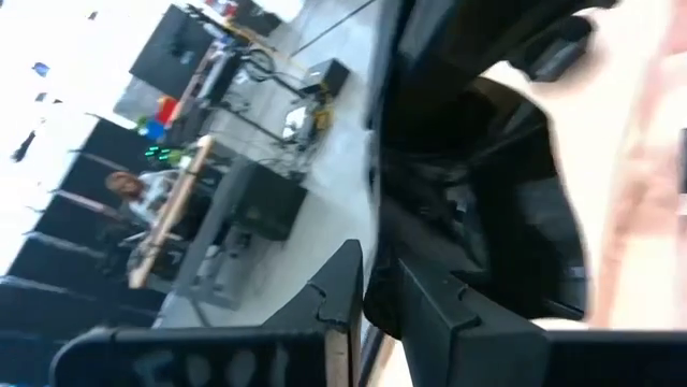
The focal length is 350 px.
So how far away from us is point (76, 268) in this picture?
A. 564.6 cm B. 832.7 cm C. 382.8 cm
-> C. 382.8 cm
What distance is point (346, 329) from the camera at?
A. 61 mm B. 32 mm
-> A. 61 mm
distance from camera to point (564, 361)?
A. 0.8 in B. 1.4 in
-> B. 1.4 in
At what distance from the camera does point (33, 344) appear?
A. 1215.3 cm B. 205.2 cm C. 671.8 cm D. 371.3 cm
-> D. 371.3 cm
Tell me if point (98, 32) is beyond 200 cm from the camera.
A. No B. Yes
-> B. Yes
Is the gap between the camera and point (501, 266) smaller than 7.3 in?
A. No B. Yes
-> B. Yes
